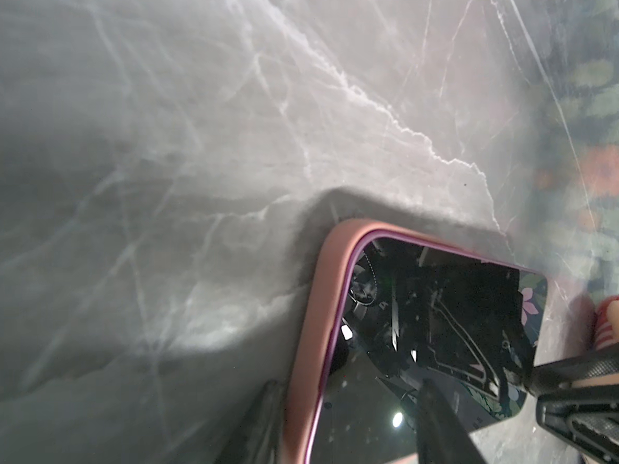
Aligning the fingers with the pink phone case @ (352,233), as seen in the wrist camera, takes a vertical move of 3.4 cm up.
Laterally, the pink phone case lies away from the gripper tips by 0.1 cm to the right.
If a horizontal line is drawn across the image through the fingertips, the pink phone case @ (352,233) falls above it.
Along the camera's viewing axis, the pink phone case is 10.3 cm out.
